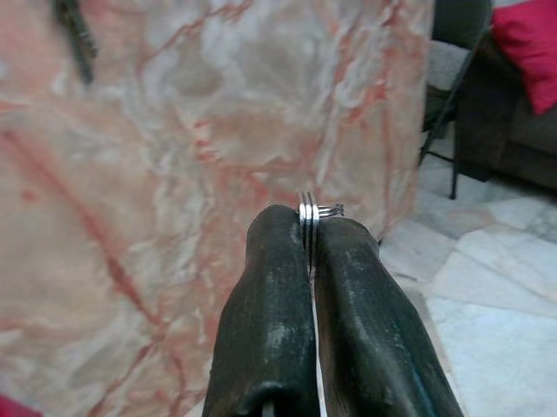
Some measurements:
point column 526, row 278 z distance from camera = 102.4 centimeters
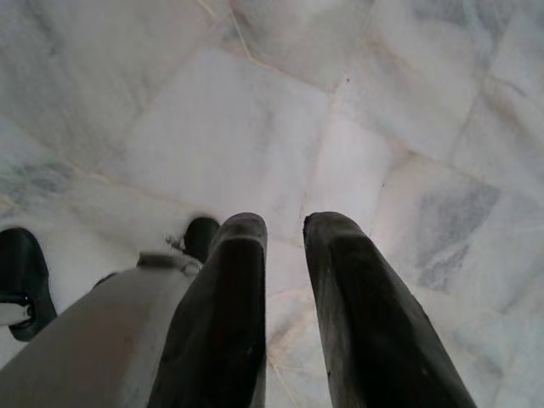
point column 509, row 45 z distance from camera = 72.1 centimeters
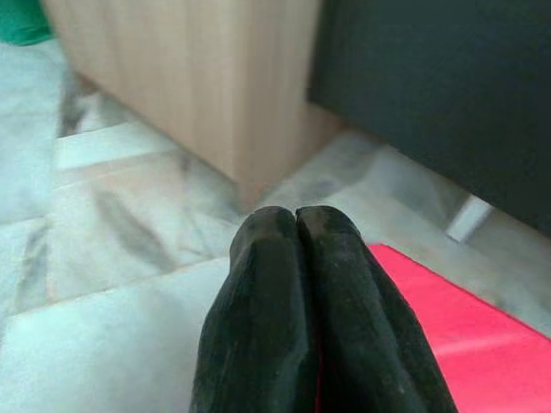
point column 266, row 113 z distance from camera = 67.1 centimeters
